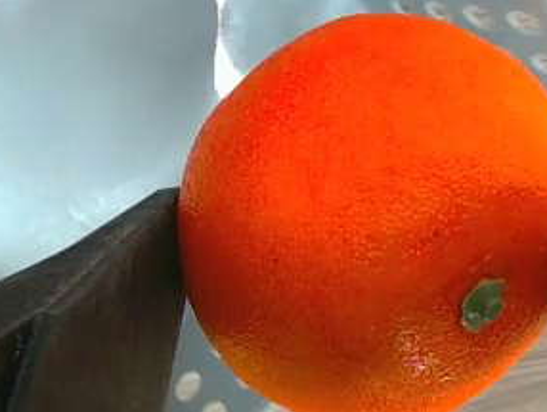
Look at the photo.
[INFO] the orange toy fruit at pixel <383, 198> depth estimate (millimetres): 114
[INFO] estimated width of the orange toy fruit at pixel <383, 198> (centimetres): 7.2
